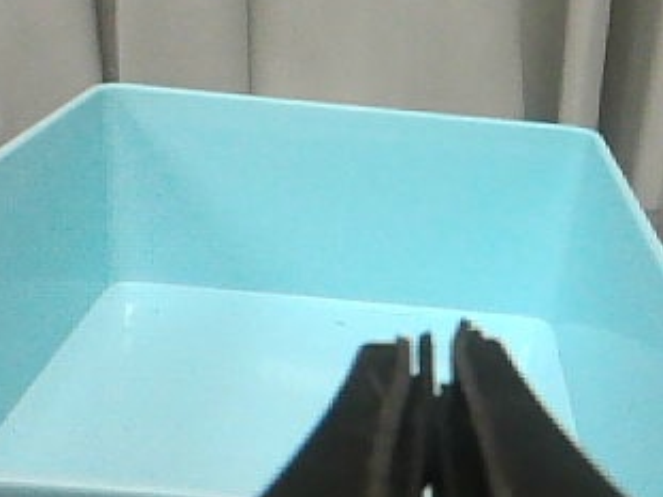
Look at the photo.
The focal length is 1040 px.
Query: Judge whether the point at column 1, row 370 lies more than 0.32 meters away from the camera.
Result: yes
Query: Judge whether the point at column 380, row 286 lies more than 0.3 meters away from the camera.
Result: yes
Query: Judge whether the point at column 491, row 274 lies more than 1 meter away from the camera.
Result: no
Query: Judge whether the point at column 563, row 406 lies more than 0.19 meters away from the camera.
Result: yes
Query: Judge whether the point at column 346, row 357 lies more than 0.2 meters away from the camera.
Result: yes
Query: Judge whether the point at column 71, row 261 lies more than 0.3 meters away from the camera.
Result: yes
